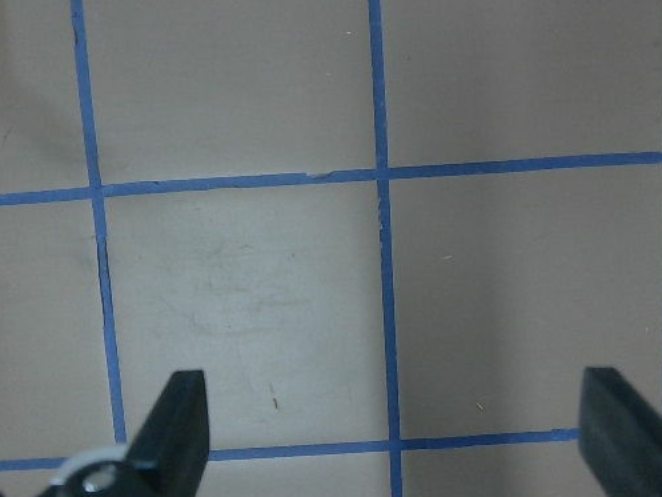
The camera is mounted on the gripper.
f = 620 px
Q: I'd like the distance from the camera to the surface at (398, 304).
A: 53.6 centimeters
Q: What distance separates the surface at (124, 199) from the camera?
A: 52.8 centimeters
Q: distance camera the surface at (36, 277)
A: 54.0 centimeters
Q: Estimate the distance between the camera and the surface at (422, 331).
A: 53.8 centimeters
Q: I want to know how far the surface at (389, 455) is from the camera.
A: 55.6 centimeters
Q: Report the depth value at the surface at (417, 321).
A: 53.7 centimeters
